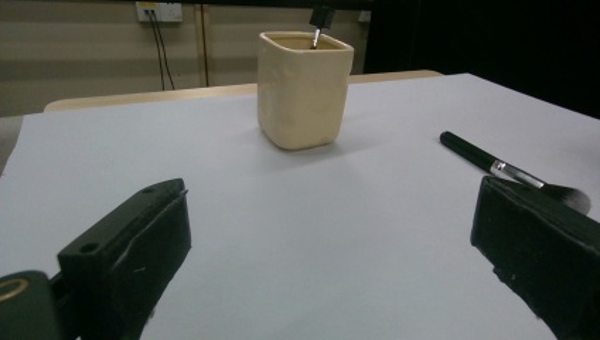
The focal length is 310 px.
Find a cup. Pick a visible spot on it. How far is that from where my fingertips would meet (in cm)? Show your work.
Where the fingertips would meet: pixel (326, 190), depth ≈ 11.4 cm
Cup: pixel (303, 88), depth ≈ 29.4 cm
Ahead = object depth − fingertip depth = 29.4 − 11.4 = 18.0 cm
Right of the fingertips ≈ -0.7 cm
Down from the fingertips ≈ -8.5 cm
Total distance = √(ahead² + right² + down²) = √(18.0² + (-0.7)² + (-8.5)²) = 19.9 cm
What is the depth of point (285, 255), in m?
0.220
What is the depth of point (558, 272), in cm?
6.6
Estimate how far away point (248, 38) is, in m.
1.512
